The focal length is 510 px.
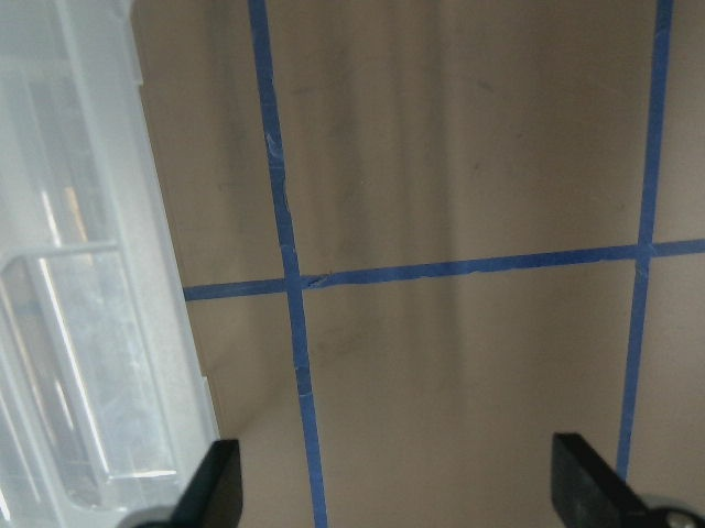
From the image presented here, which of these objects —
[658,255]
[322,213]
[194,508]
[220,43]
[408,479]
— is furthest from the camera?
[408,479]

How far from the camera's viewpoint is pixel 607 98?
316 mm

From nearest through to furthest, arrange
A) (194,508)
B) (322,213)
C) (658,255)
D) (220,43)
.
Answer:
(194,508)
(220,43)
(322,213)
(658,255)

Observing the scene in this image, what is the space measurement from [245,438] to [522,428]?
0.207 metres

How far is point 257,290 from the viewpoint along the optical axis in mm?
342

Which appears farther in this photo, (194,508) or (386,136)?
(386,136)

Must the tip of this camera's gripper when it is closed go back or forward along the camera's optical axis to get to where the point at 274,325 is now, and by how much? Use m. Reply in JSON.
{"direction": "forward", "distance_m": 0.190}

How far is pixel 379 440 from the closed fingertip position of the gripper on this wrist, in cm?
23.5

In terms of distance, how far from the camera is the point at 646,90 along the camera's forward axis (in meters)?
0.315

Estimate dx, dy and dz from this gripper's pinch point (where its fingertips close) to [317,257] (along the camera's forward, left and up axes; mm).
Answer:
(177, 36, 62)

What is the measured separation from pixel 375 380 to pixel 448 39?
9.03 inches

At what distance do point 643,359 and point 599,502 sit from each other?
0.302 meters

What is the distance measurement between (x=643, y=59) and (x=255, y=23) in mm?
234

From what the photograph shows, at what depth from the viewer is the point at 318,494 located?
1.296 ft

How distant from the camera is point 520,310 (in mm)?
357

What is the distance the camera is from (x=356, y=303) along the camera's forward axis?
348 mm

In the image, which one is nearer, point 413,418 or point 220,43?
point 220,43

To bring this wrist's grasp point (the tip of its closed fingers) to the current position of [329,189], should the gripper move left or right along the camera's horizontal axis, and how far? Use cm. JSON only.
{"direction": "left", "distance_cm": 2.7}

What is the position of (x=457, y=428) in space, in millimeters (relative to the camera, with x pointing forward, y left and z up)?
(384, -77, -123)

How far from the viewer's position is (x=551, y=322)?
1.184 feet

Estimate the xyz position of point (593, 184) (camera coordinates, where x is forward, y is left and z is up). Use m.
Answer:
(0.332, -0.155, 0.052)

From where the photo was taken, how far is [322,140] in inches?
12.37

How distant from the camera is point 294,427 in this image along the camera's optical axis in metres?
0.375

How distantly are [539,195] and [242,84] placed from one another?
198 mm

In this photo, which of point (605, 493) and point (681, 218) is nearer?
point (605, 493)

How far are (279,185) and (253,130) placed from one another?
0.036 metres

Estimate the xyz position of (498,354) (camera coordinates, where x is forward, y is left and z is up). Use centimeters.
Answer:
(36.6, -10.3, -6.5)
